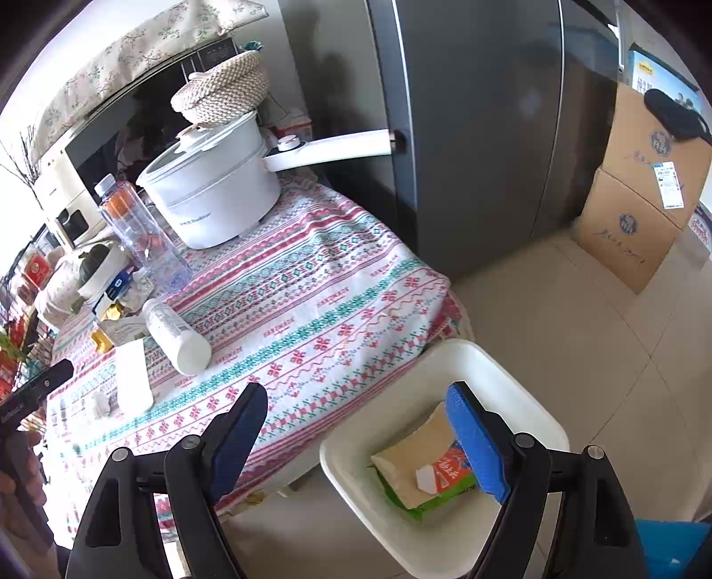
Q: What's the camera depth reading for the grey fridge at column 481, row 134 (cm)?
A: 35.3
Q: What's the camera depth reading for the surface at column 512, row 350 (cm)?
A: 55.1
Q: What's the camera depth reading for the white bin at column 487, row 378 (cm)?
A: 30.2
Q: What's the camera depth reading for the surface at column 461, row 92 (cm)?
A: 28.4
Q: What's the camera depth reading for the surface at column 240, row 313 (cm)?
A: 32.7
